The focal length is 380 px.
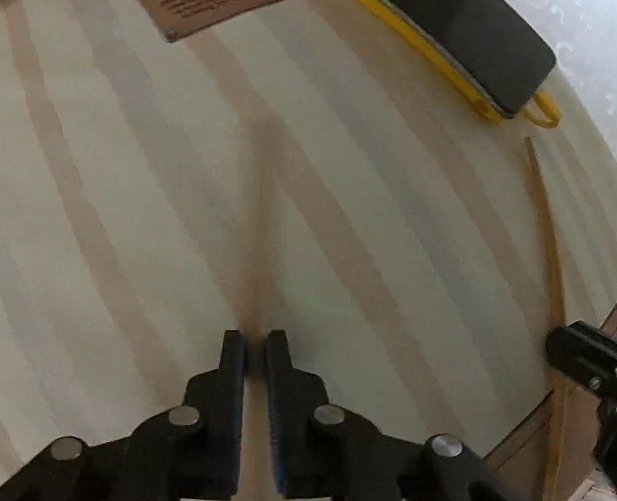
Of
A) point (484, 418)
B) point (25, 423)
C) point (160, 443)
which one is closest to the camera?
point (160, 443)

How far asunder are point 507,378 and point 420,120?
0.403ft

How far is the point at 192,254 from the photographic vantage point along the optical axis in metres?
0.13

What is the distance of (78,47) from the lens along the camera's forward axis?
0.14 meters

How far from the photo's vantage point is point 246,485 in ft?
0.41

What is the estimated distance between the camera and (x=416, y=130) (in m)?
0.16

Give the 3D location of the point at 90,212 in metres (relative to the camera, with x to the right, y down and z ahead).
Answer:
(-0.082, -0.014, 0.127)

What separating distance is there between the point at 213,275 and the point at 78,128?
8.5 cm

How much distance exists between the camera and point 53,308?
4.69 inches

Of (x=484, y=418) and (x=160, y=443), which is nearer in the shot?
(x=160, y=443)

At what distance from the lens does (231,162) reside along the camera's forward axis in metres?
0.14

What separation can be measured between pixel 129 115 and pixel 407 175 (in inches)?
4.66

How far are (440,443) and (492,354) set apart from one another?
93 mm

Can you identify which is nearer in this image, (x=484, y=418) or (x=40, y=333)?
(x=40, y=333)

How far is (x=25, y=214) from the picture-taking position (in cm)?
12.2

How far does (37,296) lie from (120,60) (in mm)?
109

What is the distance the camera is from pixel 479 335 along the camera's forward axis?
0.491 ft

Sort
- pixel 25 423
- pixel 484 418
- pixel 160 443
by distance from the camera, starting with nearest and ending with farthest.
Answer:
pixel 160 443, pixel 25 423, pixel 484 418

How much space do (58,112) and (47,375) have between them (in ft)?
0.37

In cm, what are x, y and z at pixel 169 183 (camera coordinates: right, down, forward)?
(-5.2, -2.5, 13.4)

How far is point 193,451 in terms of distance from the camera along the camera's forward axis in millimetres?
70

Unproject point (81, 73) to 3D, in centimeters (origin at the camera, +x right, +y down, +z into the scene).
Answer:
(-9.9, -8.1, 13.5)
